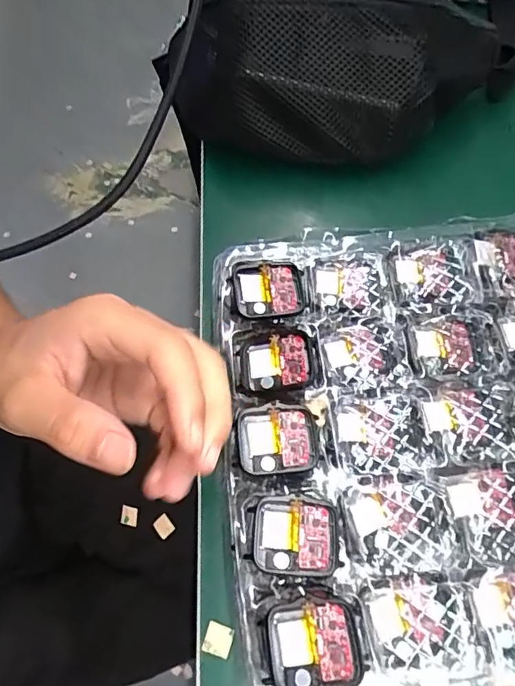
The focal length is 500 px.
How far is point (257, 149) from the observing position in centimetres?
40.6

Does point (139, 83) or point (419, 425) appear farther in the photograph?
point (139, 83)

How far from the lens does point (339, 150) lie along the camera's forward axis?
398 mm

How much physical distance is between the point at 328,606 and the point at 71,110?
4.935 ft

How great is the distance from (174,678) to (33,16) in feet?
5.352

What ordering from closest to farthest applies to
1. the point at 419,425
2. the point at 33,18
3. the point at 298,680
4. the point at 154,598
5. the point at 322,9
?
the point at 298,680, the point at 419,425, the point at 322,9, the point at 154,598, the point at 33,18

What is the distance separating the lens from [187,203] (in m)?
1.283

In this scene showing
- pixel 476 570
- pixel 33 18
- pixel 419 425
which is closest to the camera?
pixel 476 570

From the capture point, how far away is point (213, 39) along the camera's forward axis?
0.385 metres

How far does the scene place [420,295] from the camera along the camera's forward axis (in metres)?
0.319

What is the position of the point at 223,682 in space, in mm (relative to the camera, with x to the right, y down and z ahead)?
(-19, 191, 280)

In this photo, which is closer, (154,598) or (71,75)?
(154,598)

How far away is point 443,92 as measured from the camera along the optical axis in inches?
15.08

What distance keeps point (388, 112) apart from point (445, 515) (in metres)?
0.289

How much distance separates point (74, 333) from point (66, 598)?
303 mm

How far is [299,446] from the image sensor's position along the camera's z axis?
27.4cm

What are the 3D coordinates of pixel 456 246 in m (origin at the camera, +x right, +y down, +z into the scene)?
(0.132, -0.064, 0.331)

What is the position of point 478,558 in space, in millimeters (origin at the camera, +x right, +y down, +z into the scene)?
(113, 110, 256)

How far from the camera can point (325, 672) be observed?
0.228m

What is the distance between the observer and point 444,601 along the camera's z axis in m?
0.249

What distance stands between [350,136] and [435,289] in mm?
149

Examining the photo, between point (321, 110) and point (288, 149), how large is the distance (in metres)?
0.040

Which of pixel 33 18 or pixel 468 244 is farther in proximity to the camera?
pixel 33 18
